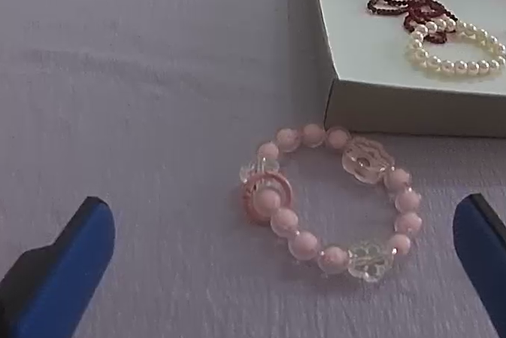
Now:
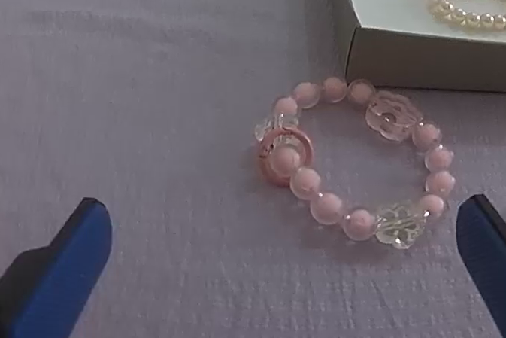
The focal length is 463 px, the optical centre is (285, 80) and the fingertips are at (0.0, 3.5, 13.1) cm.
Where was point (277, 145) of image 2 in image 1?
[260, 187]
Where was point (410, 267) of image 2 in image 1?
[378, 299]
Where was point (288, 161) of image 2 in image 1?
[269, 202]
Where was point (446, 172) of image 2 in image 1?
[414, 213]
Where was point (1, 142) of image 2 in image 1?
[2, 176]
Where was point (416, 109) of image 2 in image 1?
[389, 154]
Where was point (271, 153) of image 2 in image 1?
[254, 194]
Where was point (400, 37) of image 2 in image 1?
[375, 88]
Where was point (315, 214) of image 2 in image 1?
[292, 250]
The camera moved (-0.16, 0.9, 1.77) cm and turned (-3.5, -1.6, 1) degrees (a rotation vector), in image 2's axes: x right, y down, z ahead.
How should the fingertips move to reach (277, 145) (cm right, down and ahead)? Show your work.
Match in image 1: (260, 187)
Lens distortion: too large to triangulate
Depth by eye: about 18.2 cm
Right of the camera = (x - centre x) * depth / focal length = (277 - 285) * 18.2 / 463 = -0.3 cm
Down from the camera = (y - centre y) * depth / focal length = (145 - 80) * 18.2 / 463 = 2.6 cm
Offset = (right, down, depth) - fingertips = (-0.3, 2.6, 18.2) - (0.0, 3.5, 13.1) = (-0.3, -0.9, 5.1) cm
Between the fingers? no
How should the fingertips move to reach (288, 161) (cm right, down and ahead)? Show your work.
Match in image 1: (269, 202)
Lens distortion: too large to triangulate
Depth by eye: about 17.8 cm
Right of the camera = (x - centre x) * depth / focal length = (288 - 285) * 17.8 / 463 = 0.1 cm
Down from the camera = (y - centre y) * depth / focal length = (161 - 80) * 17.8 / 463 = 3.1 cm
Offset = (right, down, depth) - fingertips = (0.1, 3.1, 17.8) - (0.0, 3.5, 13.1) = (0.1, -0.4, 4.7) cm
Between the fingers? no
